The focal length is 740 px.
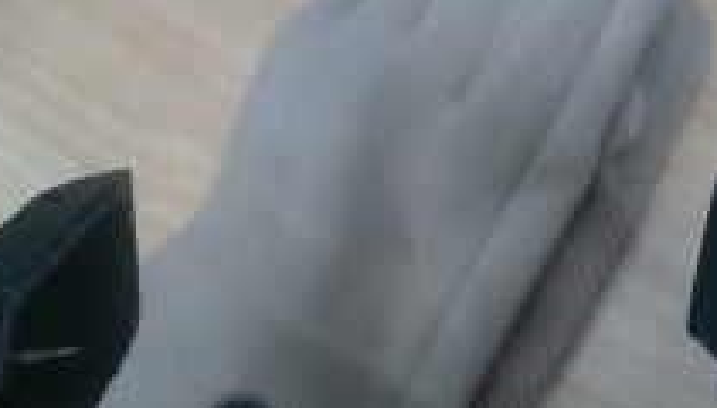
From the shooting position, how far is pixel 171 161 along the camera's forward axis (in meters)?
0.204

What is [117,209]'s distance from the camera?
0.091m

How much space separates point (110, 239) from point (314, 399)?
0.061 m

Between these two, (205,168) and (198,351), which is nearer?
(198,351)

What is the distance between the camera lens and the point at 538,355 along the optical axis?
0.521 feet

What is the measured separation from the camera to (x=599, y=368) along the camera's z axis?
15.5 cm

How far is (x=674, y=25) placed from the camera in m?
0.194

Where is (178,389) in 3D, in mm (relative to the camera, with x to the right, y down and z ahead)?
(-34, 34, 138)

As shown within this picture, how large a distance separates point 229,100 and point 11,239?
13.8 cm

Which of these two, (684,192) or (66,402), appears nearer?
(66,402)

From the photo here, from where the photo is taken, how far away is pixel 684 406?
0.149 m

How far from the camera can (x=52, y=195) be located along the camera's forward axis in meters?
0.089

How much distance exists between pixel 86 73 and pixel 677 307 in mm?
179

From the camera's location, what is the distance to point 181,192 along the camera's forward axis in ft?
0.650

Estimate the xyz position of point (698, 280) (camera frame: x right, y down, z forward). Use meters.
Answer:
(0.044, 0.010, 0.098)

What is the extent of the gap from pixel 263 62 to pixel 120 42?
0.057 meters

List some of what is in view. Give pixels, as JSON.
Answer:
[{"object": "glove", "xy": [440, 117]}]

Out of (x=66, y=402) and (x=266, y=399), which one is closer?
(x=66, y=402)
